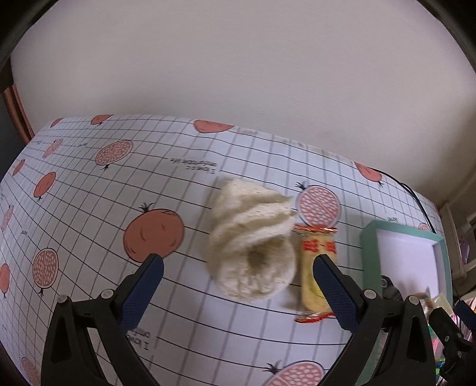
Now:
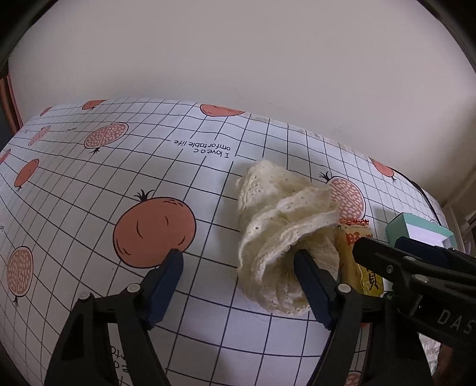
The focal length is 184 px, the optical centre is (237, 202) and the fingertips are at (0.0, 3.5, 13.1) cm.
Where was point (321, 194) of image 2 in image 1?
[276, 208]
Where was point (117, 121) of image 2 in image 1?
[123, 138]
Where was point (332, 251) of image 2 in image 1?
[288, 254]
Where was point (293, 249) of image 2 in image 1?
[250, 252]
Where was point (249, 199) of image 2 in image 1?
[217, 212]
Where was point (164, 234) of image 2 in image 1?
[161, 238]
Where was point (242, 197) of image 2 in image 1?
[215, 212]
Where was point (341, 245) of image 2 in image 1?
[300, 249]
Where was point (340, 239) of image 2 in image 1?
[301, 244]
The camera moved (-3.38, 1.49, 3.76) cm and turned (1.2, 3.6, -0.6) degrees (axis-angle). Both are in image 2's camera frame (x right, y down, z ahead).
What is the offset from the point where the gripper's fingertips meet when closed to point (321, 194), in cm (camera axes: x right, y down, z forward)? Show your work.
Same point in image 1: (276, 208)
Lens distortion: too large to triangulate
Depth by eye ≈ 11.9 cm
Right of the camera ≈ 5.9 cm
Down from the camera ≈ -0.6 cm
Offset = (right, down, depth) - fingertips = (5.9, -0.6, 11.9) - (0.0, 3.5, 13.1) = (5.9, -4.1, -1.2) cm
Between the fingers? no
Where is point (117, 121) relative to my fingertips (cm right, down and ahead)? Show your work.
Same point in image 1: (123, 138)
Lens distortion: too large to triangulate
Depth by eye ≈ 21.6 cm
Right of the camera ≈ -18.3 cm
Down from the camera ≈ -12.5 cm
Offset = (right, down, depth) - fingertips = (-18.3, -12.5, 21.6) - (0.0, 3.5, 13.1) = (-18.3, -16.0, 8.5) cm
Between the fingers? no
